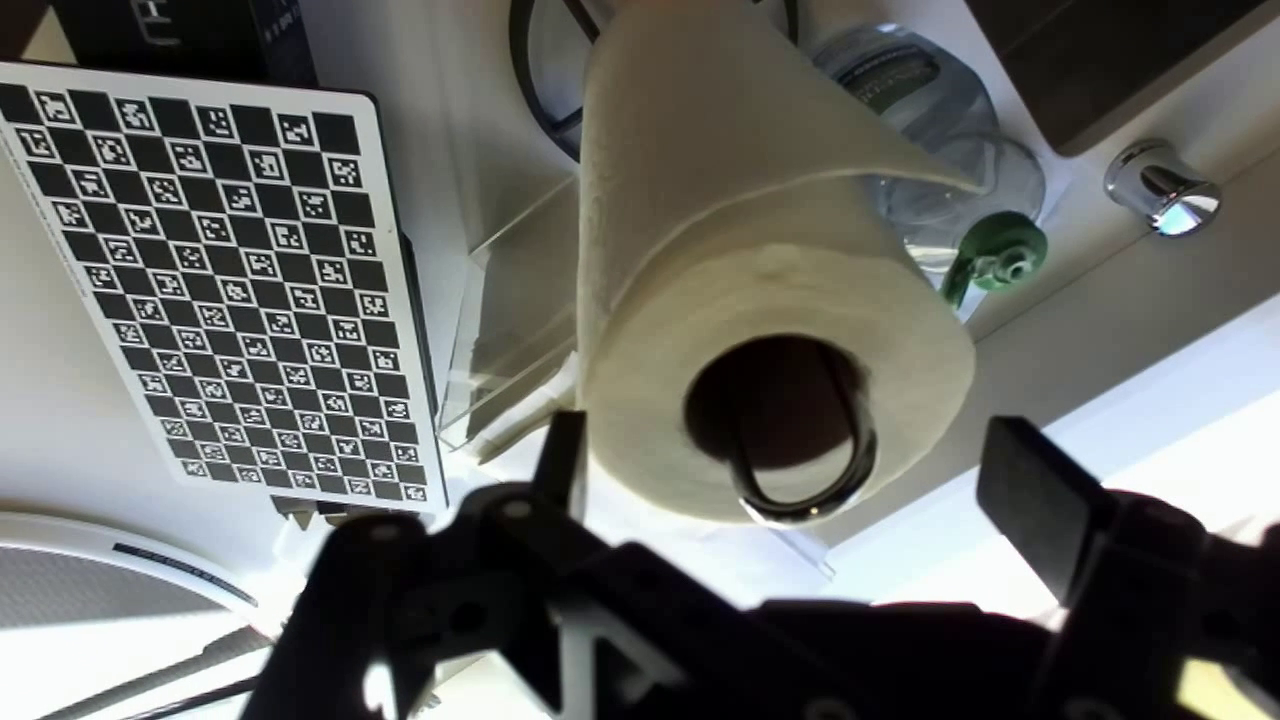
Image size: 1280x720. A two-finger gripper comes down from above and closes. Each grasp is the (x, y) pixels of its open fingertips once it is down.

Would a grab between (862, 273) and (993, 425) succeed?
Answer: No

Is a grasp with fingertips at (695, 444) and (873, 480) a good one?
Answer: Yes

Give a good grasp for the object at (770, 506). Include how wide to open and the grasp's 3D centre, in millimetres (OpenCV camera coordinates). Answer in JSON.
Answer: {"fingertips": [[649, 513], [967, 395]], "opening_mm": 79, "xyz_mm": [37, 22, 173]}

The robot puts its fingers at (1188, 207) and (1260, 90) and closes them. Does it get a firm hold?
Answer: No

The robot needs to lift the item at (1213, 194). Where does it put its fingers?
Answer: [[1123, 228], [1201, 150]]

